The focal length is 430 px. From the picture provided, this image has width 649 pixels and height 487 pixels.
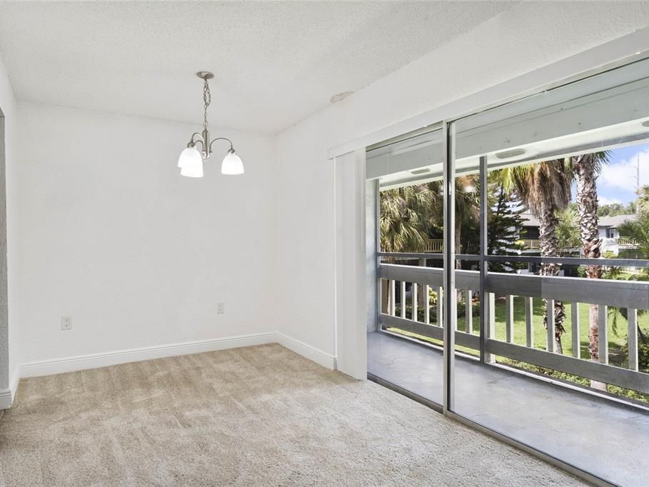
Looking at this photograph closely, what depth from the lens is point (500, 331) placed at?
2.61 m

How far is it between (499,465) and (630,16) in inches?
87.2

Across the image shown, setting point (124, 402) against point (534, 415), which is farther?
point (124, 402)

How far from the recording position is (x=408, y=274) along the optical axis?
3312 mm

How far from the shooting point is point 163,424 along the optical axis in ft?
9.06

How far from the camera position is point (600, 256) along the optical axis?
6.86 feet

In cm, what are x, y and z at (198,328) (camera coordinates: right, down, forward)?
(-132, 90, 453)

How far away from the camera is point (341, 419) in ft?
9.33

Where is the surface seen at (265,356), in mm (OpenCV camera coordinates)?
(-592, 1139, 4350)

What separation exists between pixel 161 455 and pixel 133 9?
2424 millimetres

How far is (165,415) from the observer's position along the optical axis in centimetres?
291

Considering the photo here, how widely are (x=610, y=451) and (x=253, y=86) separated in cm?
327

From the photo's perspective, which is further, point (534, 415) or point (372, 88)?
point (372, 88)

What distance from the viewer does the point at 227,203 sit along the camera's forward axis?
15.4 feet

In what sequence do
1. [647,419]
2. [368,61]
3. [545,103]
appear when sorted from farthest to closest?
[368,61] > [545,103] > [647,419]

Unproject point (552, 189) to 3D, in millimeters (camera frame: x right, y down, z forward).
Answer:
(1199, -284, 2315)

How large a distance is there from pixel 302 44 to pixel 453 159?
1225 mm

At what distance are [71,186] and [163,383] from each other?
197cm

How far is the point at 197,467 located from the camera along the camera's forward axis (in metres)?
2.25

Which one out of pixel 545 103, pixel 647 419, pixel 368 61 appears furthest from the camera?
pixel 368 61

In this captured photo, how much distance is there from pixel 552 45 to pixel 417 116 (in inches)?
37.4

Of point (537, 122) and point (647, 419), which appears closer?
point (647, 419)

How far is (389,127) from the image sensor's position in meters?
3.23
